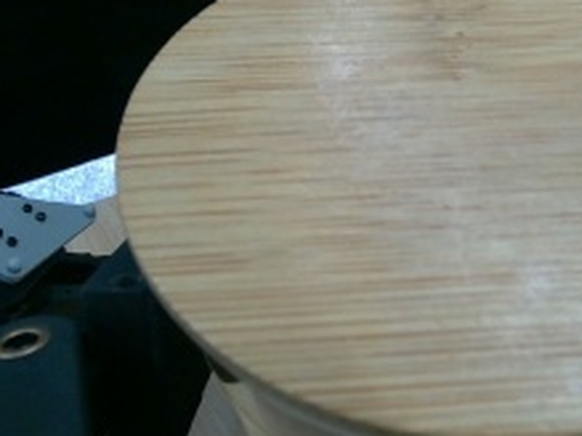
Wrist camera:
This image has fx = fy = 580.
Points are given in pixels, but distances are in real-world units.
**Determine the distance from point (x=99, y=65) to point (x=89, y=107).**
about 0.10 metres

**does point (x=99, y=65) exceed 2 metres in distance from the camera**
no

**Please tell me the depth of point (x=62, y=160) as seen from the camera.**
about 1.37 metres

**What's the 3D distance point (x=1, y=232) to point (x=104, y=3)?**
about 1.02 metres

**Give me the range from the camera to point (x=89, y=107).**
about 1.31 metres

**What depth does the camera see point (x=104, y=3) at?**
about 1.19 metres

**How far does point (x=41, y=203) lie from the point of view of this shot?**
about 0.31 metres

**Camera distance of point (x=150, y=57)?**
about 1.29 metres

